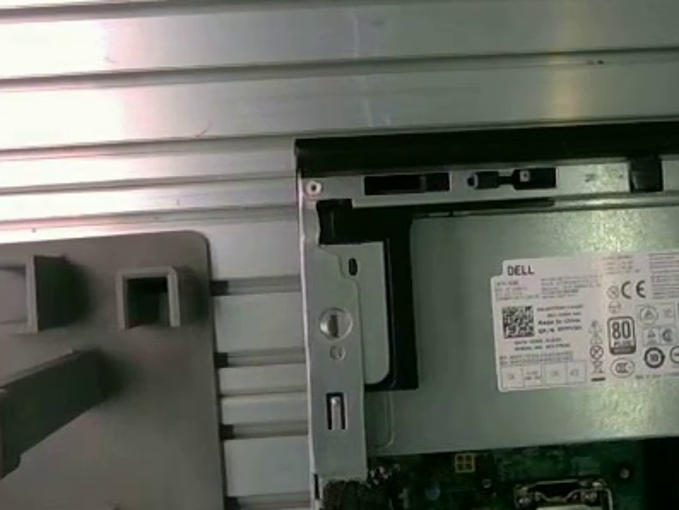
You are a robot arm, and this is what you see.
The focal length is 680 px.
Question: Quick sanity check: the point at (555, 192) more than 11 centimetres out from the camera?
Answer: Yes

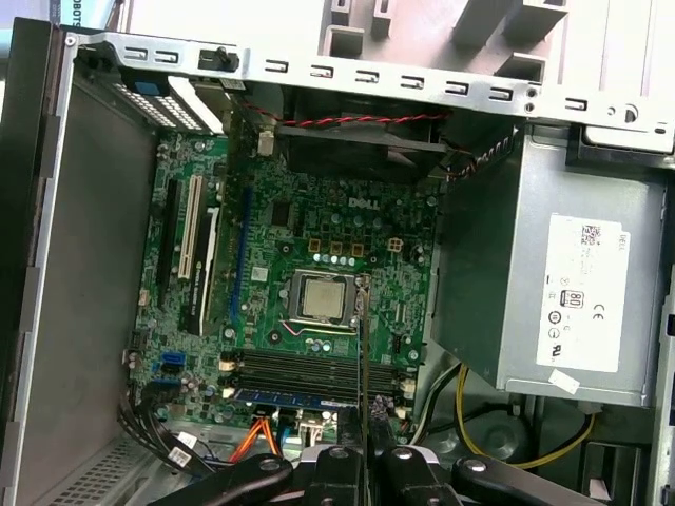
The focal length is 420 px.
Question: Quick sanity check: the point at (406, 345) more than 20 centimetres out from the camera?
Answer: Yes

